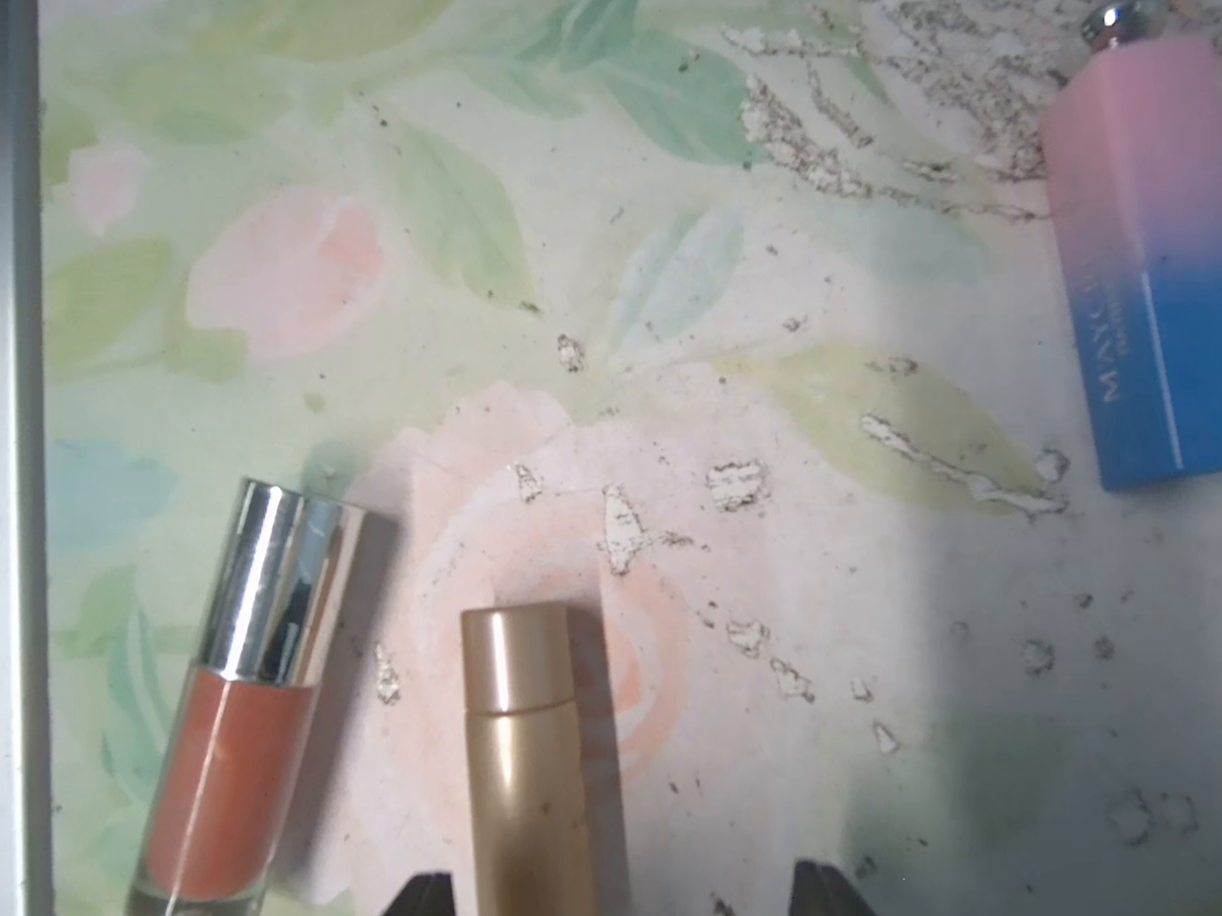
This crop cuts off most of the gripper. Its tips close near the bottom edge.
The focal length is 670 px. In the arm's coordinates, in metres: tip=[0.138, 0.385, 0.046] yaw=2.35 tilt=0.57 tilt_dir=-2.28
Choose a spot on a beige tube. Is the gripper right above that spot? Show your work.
Beige tube: at (520, 711)
Spot straight below the gripper: (616, 818)
Offset right in the picture ≈ -0.015 m
Offset up in the picture ≈ 0.020 m
Picture right, in the arm's axes = (cos(yaw), sin(yaw)) = (cos(2.35), sin(2.35)) = (-0.703, 0.711)
Picture up, in the arm's axes = (-sin(yaw), cos(yaw)) = (-0.711, -0.703)
Move = offset right × picture right + offset up × picture up = -0.015 × (-0.703, 0.711) + 0.020 × (-0.711, -0.703) = (-0.004, -0.025) m
Goal = tip + move = (0.138, 0.385) + (-0.004, -0.025) = (0.134, 0.360) m
Length of the move = √((-0.004)² + (-0.025)²) = 0.025 m
Lined up (within 0.02 m)? 0.025 ≥ 0.02, so no
